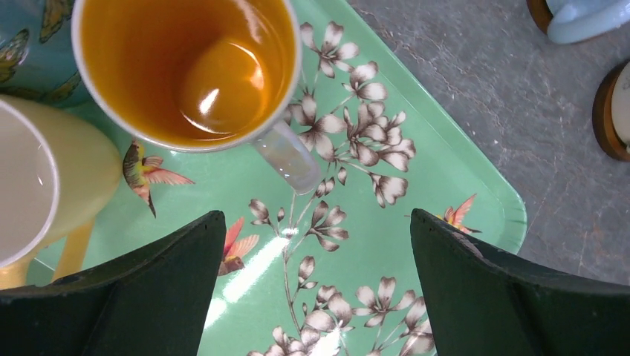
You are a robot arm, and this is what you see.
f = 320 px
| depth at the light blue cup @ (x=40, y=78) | 16.6 cm |
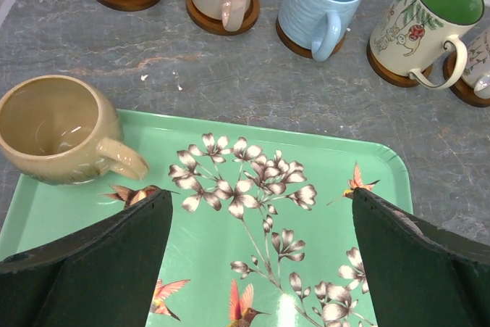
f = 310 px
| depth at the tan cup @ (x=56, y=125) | 33.2 cm |
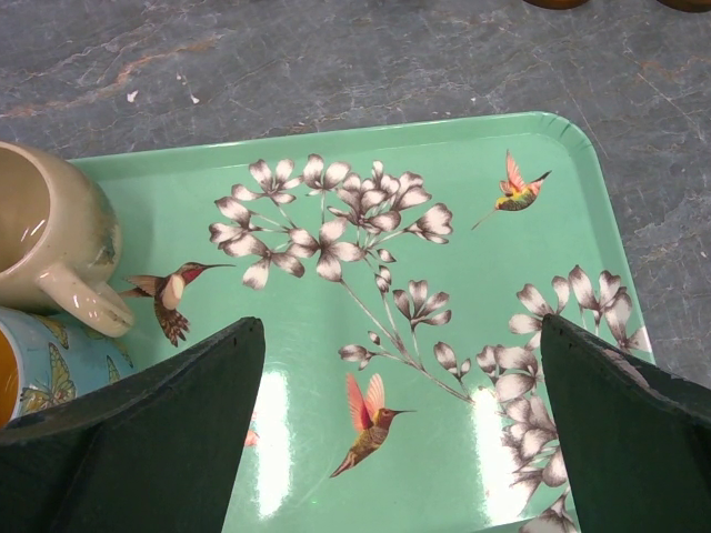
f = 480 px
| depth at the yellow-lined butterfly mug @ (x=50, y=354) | 23.0 cm |
